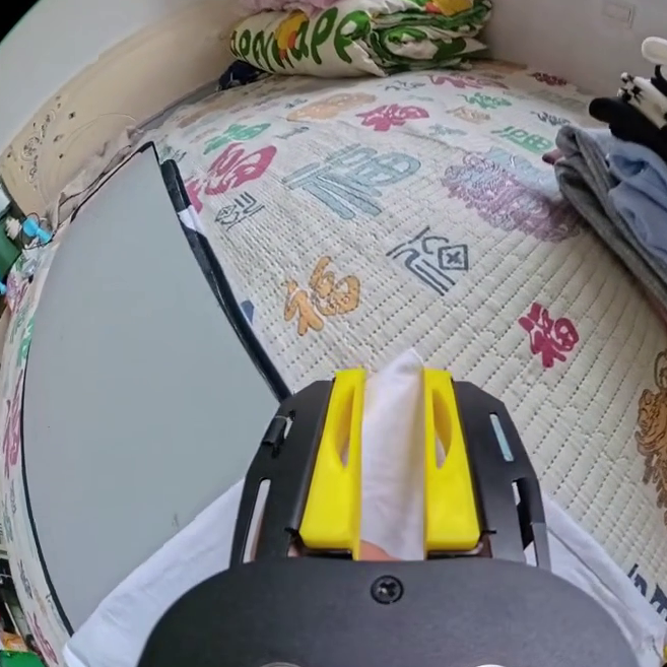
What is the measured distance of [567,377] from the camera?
275 mm

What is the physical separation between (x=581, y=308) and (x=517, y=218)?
20.0cm

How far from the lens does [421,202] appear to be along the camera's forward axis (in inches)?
18.91

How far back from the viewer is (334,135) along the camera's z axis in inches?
28.33

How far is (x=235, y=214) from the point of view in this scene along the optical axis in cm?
59.8

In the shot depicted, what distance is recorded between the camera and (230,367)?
0.379 m

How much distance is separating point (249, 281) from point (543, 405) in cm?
47.0

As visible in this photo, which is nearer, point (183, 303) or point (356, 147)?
point (183, 303)

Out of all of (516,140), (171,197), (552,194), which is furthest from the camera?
(171,197)

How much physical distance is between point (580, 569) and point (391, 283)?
442 mm

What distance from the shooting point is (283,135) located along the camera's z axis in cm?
80.8

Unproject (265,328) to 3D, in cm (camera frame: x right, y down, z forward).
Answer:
(-9.8, -0.8, 41.4)

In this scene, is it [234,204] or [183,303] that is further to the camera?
[234,204]

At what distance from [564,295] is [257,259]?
19.76 inches

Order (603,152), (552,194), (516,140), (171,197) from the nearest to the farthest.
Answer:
(603,152), (552,194), (516,140), (171,197)

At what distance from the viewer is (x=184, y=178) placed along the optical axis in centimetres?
83.5

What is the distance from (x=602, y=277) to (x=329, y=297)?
440 mm

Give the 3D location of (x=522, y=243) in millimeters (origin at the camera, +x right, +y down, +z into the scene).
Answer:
(297, -157, 387)

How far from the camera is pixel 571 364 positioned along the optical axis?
281 mm

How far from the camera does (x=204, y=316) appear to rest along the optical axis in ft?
1.449

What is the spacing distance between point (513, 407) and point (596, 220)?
1.250 feet

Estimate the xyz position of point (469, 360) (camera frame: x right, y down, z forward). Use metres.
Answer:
(0.165, 0.032, 0.321)

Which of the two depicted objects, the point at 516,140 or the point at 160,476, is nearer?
the point at 160,476
